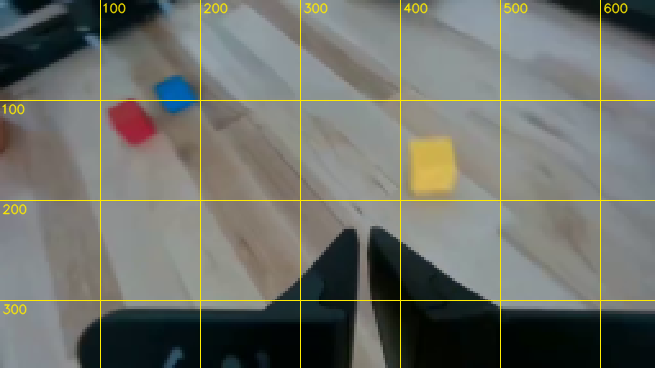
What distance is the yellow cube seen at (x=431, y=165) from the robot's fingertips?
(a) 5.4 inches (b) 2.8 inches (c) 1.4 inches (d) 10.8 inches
(a)
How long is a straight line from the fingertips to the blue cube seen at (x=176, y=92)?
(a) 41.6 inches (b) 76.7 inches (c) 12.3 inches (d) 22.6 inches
(c)
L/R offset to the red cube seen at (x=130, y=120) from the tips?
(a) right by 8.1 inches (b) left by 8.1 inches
(b)
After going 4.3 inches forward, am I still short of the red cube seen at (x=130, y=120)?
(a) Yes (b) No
(a)
